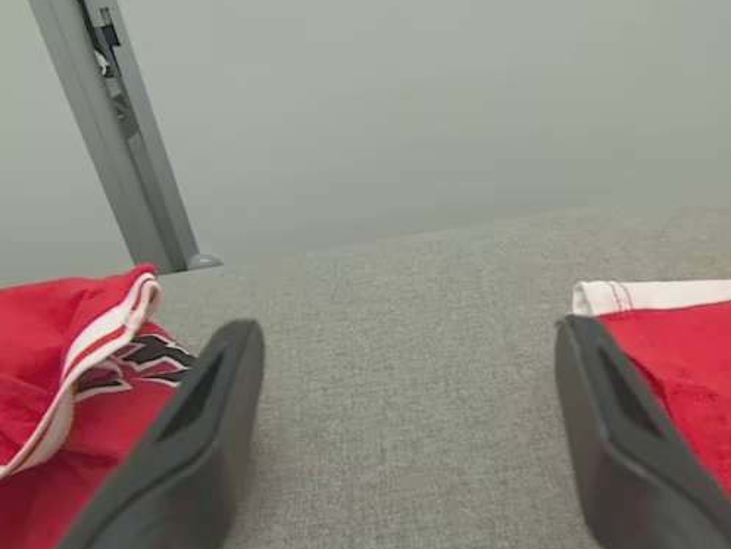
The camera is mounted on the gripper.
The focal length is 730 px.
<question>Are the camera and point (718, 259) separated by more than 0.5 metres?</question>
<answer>No</answer>
